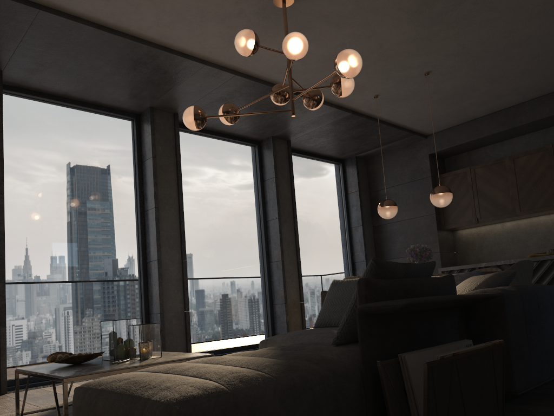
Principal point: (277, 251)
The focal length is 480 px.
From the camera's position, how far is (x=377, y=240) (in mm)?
8192

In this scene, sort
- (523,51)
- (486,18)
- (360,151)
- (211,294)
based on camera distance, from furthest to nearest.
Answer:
(360,151) > (211,294) > (523,51) > (486,18)

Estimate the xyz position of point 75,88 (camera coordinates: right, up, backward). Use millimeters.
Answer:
(-2116, 1712, -5016)

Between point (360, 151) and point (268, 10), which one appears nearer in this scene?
point (268, 10)

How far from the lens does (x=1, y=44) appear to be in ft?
13.5

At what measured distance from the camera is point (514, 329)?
7.89ft

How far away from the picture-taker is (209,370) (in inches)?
70.3

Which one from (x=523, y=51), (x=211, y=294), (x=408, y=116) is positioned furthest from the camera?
(x=408, y=116)

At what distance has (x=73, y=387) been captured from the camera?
14.1 ft

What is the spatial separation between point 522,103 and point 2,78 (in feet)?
20.5

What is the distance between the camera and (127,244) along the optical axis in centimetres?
549

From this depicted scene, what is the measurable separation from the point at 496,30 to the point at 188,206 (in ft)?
12.8

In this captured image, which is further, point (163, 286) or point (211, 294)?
point (211, 294)

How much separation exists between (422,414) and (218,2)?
3479 mm

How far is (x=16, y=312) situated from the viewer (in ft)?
15.2

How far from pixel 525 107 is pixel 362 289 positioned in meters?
5.68

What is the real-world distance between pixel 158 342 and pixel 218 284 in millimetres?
3178

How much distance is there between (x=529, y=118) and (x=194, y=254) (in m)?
4.80

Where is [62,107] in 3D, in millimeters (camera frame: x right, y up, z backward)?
(-2335, 1570, -5202)

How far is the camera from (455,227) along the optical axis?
24.0 feet

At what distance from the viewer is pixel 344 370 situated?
1940mm

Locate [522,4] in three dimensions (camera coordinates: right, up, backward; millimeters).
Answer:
(2166, 2180, -4218)

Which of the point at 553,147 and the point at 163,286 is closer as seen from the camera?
the point at 163,286
